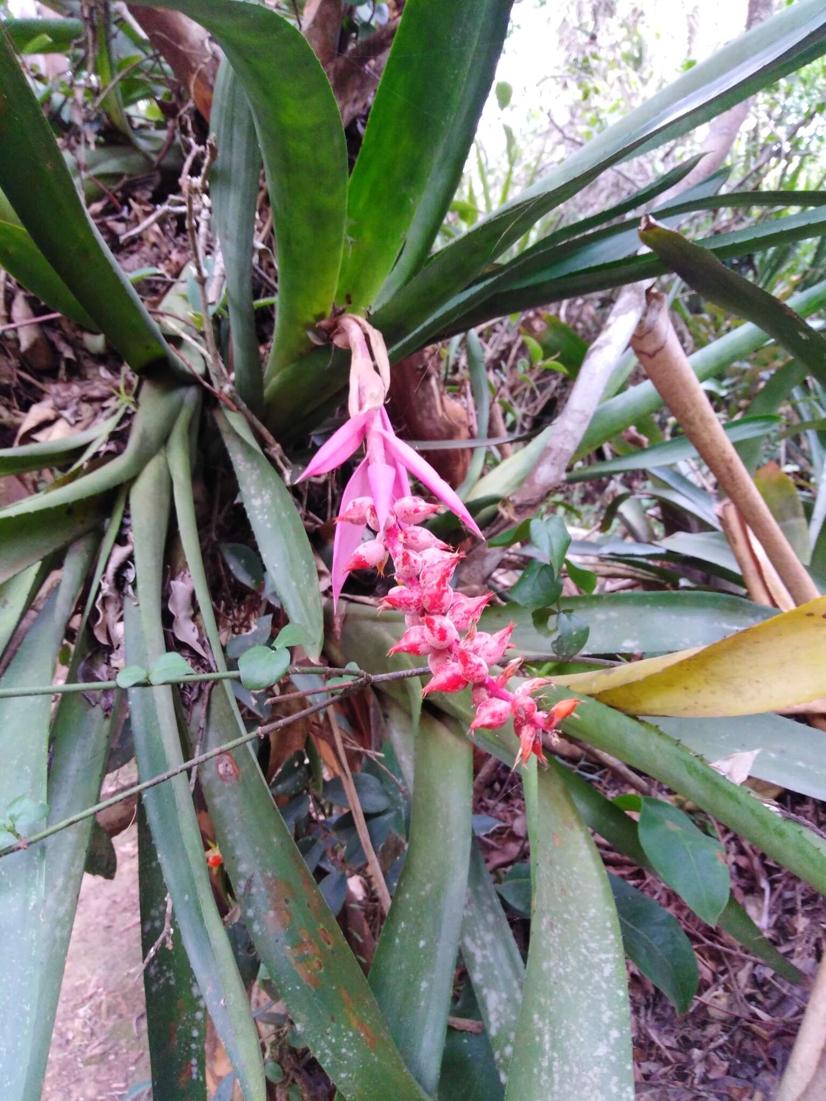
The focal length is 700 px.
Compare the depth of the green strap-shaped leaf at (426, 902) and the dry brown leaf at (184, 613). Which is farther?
The dry brown leaf is deeper.

